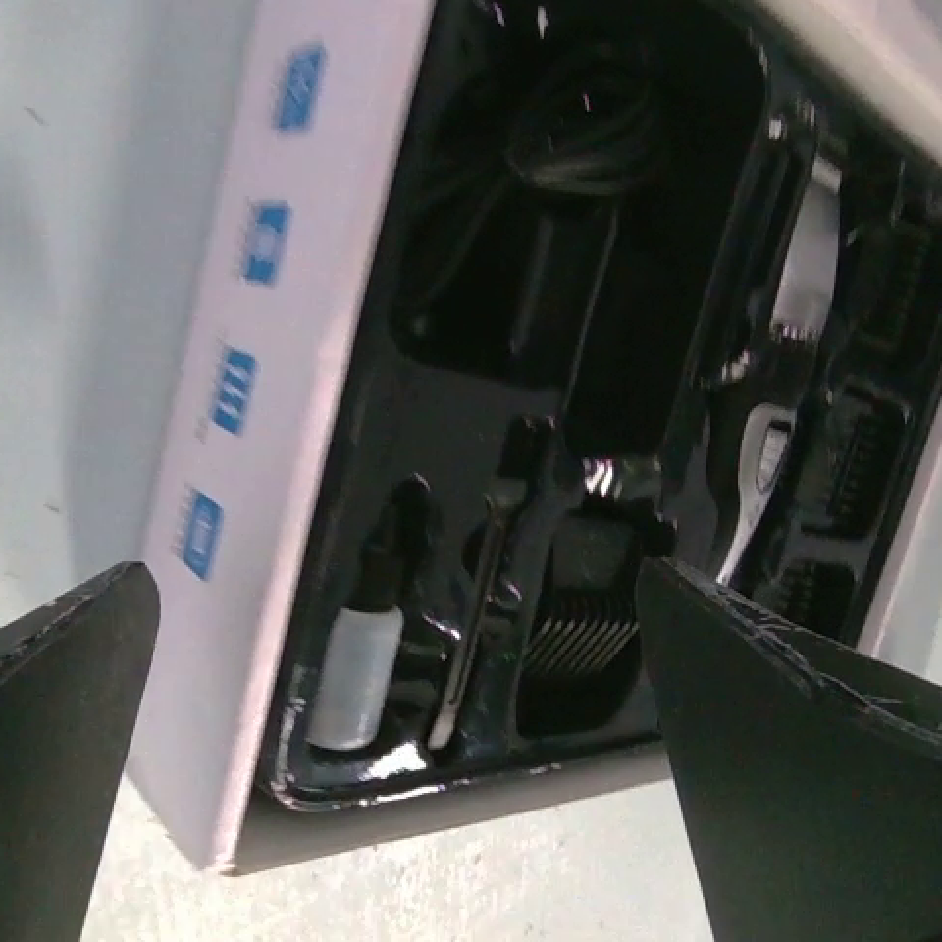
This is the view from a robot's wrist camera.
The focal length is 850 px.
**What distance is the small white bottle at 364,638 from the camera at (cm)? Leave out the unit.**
17.5

